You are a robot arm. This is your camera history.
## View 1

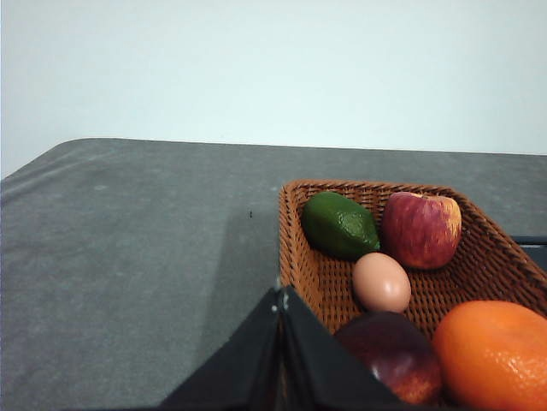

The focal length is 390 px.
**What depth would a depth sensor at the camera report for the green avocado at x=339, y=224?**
0.363 m

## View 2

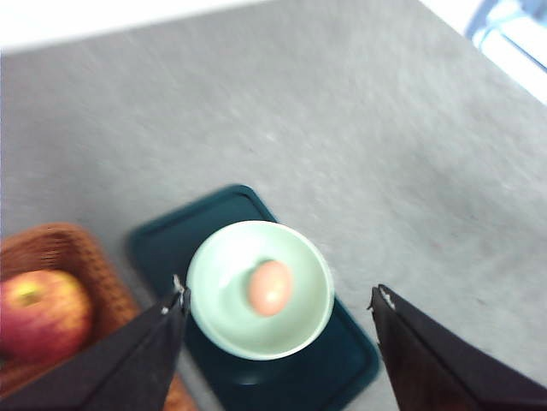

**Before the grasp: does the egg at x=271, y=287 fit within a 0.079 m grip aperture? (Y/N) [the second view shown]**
Y

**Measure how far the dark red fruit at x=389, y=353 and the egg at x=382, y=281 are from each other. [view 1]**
0.094 m

